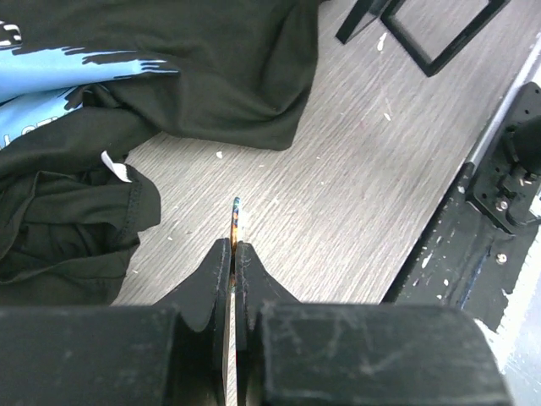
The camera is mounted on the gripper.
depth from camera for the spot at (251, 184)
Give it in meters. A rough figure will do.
0.31 m
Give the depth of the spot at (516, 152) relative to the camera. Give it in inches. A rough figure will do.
16 in
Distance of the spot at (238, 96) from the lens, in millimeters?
271 mm
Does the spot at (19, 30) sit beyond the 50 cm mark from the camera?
nope
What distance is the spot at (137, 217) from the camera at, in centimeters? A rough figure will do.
22 cm
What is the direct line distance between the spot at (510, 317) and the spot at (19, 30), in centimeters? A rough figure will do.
49 cm
